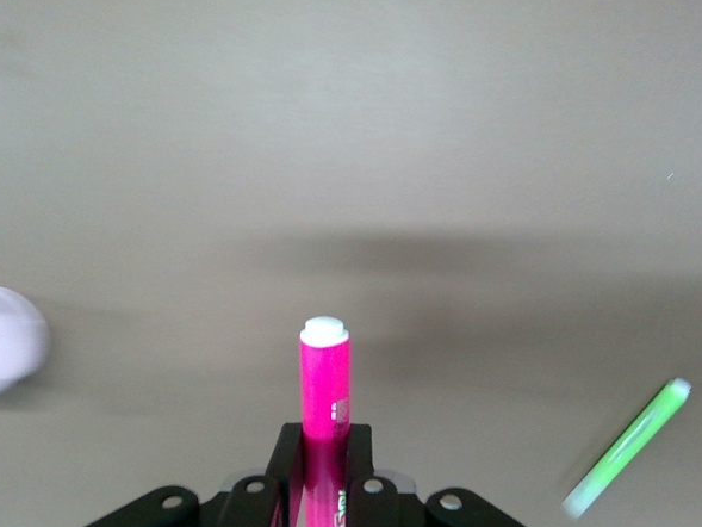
depth of pixel <75, 193> (cm) ... 35
nearer of pixel <366, 61> and the pink marker located at <325, 385> ... pink marker located at <325, 385>
distance camera to pixel <678, 332> (cm) ... 33
camera-to-pixel <616, 17> distance (cm) ... 29
farther of pixel <159, 106> and pixel <321, 396> ... pixel <159, 106>
pixel <225, 259> z distance from camera (cm) ... 35
true distance the pink marker located at <325, 385> to pixel <366, 61> (cm) ... 24
